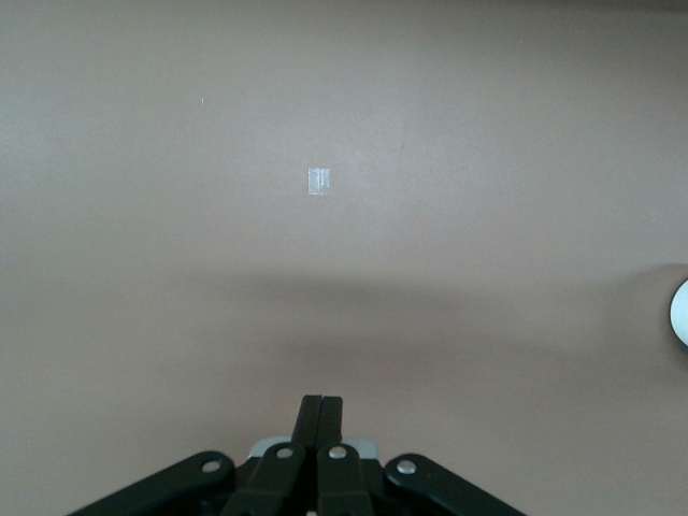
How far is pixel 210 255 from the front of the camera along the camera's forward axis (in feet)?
1.615

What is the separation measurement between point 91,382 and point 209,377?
149mm

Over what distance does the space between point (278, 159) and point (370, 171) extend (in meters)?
0.105

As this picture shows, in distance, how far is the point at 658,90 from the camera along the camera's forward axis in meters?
0.456

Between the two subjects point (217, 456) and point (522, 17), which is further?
point (522, 17)

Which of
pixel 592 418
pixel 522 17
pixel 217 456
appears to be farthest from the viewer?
pixel 592 418

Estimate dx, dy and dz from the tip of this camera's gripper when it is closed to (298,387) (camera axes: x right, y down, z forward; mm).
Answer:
(-50, 90, 345)

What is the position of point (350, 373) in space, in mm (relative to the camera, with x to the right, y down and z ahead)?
(4, 134, 505)

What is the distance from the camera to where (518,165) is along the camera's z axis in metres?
0.470

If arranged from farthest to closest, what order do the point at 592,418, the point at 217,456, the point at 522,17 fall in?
the point at 592,418 > the point at 522,17 > the point at 217,456

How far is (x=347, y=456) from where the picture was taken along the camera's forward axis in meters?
0.116

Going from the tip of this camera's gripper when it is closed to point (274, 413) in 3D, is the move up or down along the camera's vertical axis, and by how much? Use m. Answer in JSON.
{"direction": "down", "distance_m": 0.124}

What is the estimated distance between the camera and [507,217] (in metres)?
0.478

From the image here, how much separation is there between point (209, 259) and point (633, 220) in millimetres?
495

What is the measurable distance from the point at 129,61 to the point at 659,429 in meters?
0.762

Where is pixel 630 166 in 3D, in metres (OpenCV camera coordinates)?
(0.320, -0.109, 0.467)

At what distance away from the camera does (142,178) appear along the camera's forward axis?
1.585ft

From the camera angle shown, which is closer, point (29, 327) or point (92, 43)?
point (92, 43)

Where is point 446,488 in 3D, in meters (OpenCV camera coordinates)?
(0.024, 0.054, 0.100)

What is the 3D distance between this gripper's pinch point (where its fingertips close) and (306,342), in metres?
0.341

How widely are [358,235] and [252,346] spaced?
0.609 ft

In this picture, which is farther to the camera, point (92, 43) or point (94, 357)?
point (94, 357)

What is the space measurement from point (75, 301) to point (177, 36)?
335 mm

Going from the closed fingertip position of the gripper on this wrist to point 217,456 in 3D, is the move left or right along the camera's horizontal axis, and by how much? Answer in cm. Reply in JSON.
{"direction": "left", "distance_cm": 2.5}

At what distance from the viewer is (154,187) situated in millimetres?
484

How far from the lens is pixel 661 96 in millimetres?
457

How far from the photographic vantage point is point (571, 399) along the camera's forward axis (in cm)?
50.2
